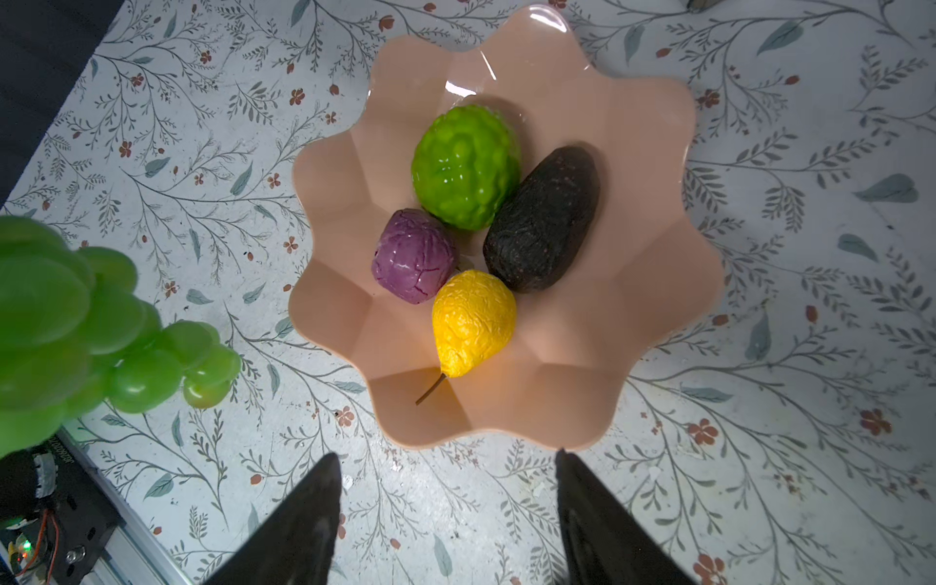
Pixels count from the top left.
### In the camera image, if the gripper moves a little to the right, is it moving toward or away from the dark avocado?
toward

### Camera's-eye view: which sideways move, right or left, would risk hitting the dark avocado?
right

